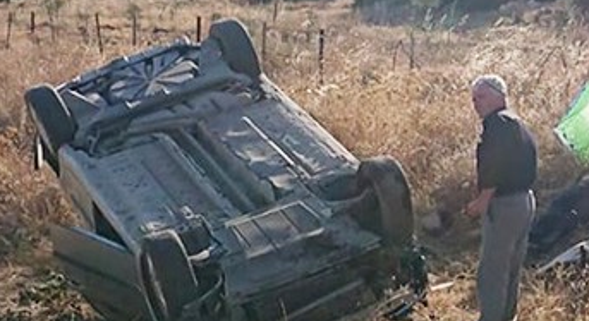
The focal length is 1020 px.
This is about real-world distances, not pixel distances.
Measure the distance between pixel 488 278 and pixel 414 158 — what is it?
297 centimetres

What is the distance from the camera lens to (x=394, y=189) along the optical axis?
5.31m

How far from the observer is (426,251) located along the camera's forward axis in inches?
277

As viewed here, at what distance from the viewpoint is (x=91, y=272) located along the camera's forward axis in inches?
228

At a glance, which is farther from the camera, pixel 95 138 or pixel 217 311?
pixel 95 138

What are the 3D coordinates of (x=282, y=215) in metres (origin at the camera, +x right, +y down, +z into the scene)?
(-0.06, 0.29, 5.45)

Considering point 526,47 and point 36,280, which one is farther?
point 526,47

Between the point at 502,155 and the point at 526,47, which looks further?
the point at 526,47

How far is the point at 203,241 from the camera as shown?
532 cm

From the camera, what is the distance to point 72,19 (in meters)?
19.4

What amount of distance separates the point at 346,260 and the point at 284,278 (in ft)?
1.16

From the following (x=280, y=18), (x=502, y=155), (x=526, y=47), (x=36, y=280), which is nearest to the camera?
(x=502, y=155)

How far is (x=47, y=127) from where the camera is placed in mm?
6426

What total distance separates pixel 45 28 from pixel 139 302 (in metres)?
12.1

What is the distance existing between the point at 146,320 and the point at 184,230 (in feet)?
1.93

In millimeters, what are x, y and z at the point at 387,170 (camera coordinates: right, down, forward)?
(490, 54, 5367)

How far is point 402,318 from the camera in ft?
18.6

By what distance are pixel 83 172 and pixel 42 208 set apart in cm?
208

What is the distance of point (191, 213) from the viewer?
5577 mm

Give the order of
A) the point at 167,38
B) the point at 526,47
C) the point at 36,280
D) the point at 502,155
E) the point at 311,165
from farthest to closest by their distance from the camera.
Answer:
the point at 167,38 > the point at 526,47 > the point at 36,280 > the point at 311,165 > the point at 502,155

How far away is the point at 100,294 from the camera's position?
5814 millimetres

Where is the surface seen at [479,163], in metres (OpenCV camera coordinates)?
(0.94, 0.02, 5.12)

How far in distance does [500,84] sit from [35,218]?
4.17 m
